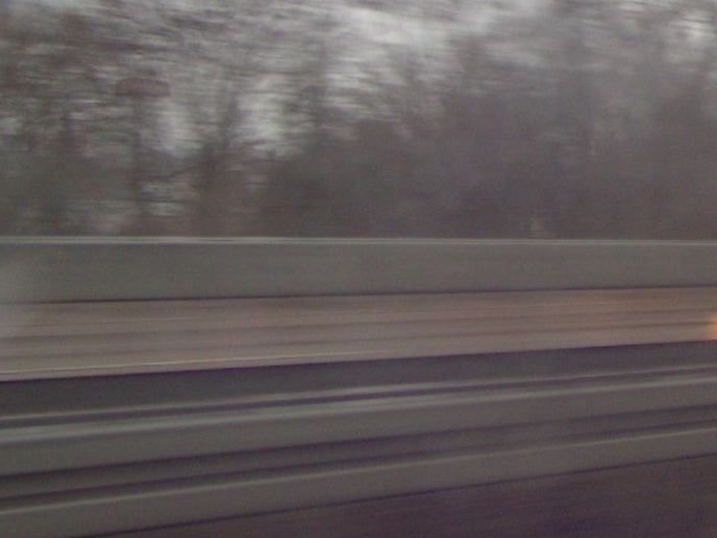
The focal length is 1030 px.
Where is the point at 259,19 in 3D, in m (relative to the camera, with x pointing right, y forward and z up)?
(-2.24, 23.93, 5.51)

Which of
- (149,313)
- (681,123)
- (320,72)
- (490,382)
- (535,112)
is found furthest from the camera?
(681,123)

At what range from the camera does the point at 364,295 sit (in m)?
3.71

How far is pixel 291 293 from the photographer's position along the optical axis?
3.55 meters

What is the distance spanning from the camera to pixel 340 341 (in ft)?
14.0

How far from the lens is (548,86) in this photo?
2300 cm

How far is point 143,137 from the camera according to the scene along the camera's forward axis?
78.8ft

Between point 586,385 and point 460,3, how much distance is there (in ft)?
72.2

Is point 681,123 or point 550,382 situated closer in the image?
point 550,382

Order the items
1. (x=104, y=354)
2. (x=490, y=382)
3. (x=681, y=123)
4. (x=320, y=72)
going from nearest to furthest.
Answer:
(x=104, y=354) → (x=490, y=382) → (x=320, y=72) → (x=681, y=123)

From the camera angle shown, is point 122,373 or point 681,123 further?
point 681,123

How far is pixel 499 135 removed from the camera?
22.9 metres

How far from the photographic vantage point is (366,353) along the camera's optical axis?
4301mm

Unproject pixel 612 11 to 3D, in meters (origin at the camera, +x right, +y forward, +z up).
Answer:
(5.97, 23.50, 5.84)

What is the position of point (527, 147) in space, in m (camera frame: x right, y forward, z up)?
(3.91, 23.32, 2.69)

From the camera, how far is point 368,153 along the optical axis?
22.6 metres

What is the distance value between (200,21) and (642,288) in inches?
755

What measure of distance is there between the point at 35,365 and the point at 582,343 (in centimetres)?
249

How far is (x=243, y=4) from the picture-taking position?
22.7 metres

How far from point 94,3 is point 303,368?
21231mm

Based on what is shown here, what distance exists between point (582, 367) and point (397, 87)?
19431mm

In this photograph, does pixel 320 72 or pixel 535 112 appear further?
pixel 535 112

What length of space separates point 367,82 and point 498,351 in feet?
57.4
